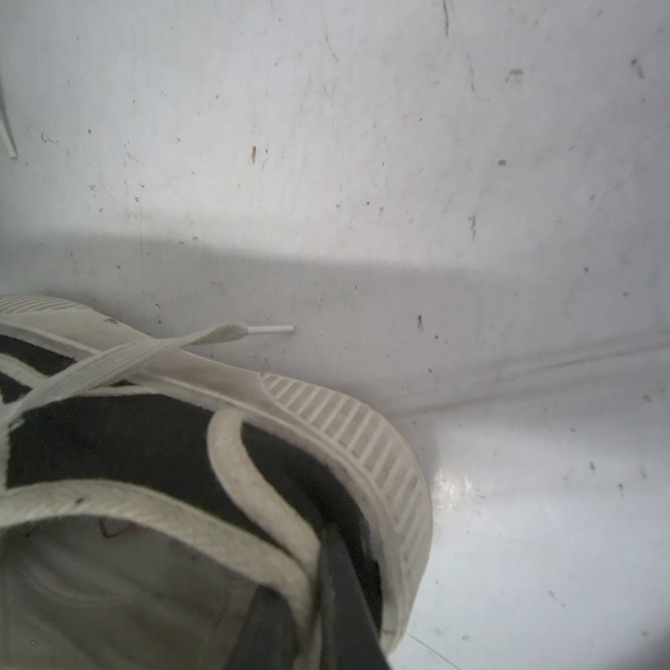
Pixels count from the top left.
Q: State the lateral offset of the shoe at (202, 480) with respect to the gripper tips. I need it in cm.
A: Left 2.5 cm
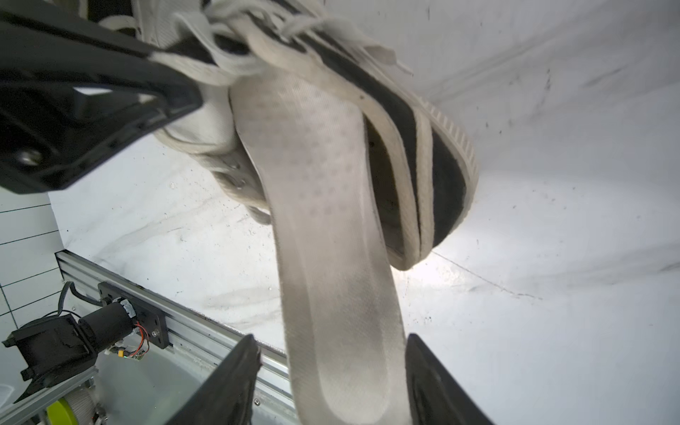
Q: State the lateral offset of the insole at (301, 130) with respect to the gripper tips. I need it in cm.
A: Left 1.7 cm
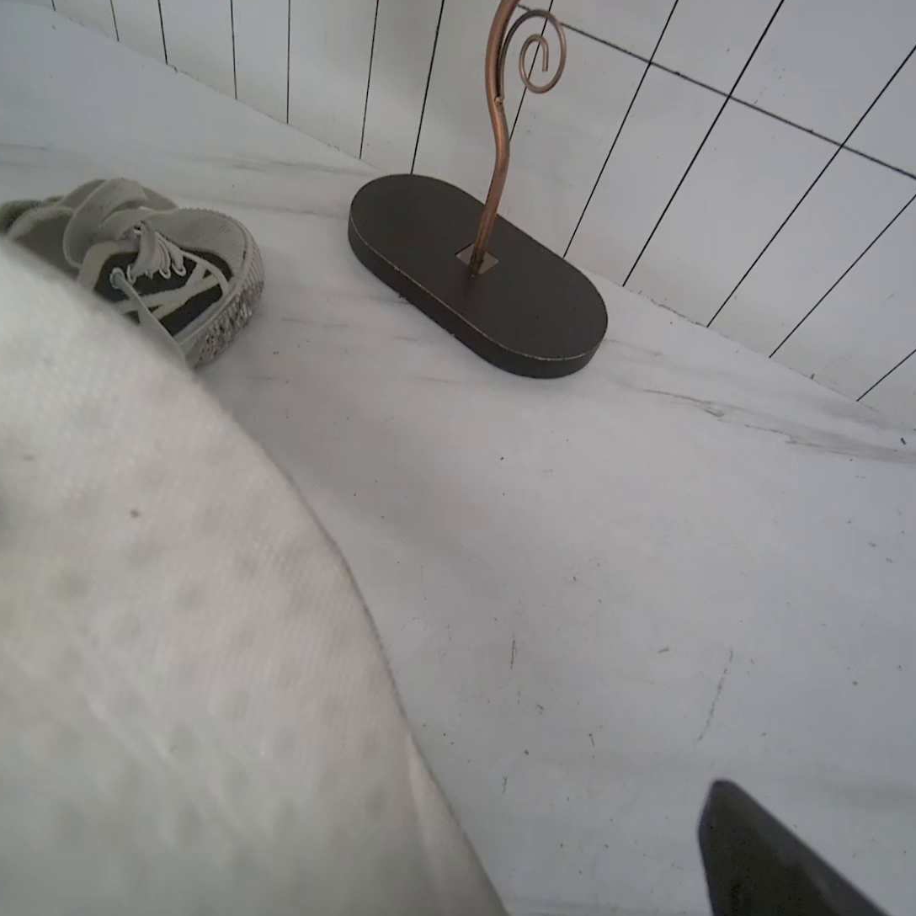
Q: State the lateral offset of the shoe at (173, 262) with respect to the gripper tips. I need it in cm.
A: Left 13.8 cm
